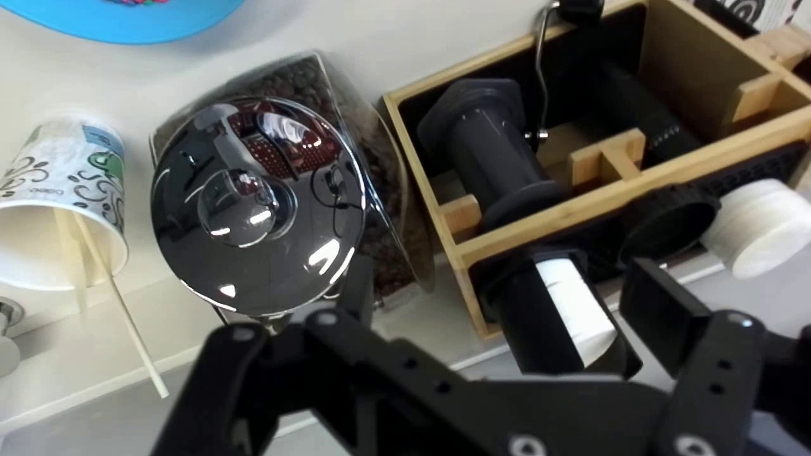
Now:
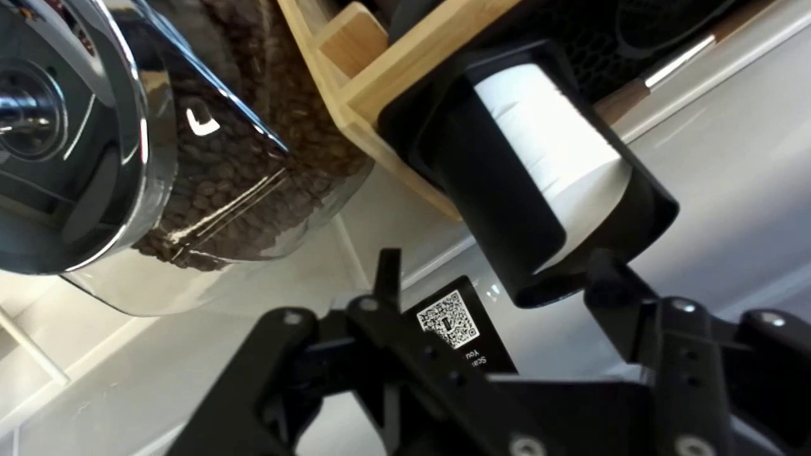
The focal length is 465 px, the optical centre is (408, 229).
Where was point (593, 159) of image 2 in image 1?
[601, 326]
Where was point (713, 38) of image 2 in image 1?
[666, 266]
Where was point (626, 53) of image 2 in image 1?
[619, 266]
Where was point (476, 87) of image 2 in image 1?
[537, 266]
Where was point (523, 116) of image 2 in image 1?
[563, 290]
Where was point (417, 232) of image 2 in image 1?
[444, 341]
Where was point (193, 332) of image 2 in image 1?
hidden
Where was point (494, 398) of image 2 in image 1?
on the gripper
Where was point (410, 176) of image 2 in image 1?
[474, 304]
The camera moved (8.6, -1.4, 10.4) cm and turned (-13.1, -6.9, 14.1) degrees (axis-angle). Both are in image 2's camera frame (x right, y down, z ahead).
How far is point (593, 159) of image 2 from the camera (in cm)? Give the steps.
Match in image 1: (601, 326)
Lens distortion: small
Without the rotation = (601, 326) rotated by (13.1, 6.9, -14.1) degrees = (674, 163)
Shift in x = 674 - 593 = 81 px
Pixels from centre = 674 - 408 = 266 px
Depth = (focal length × move right - pixels from centre × move ahead) / shift = (465 × 8.6 - 266 × 10.4) / 81 = (3999 - 2766.4) / 81 = 1232.6 / 81 = 15.2 cm
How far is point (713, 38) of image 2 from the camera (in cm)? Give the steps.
Match in image 1: (666, 266)
Lens distortion: small
Without the rotation = (666, 266) rotated by (13.1, 6.9, -14.1) degrees = (740, 80)
Shift in y = 80 - 38 = 42 px
Pixels from centre = 80 - 229 = -149 px
Depth = (focal length × move down - pixels from centre × move ahead) / shift = (465 × (-1.4) - (-149) × 10.4) / 42 = (-651 - (-1549.6)) / 42 = 898.6 / 42 = 21.4 cm
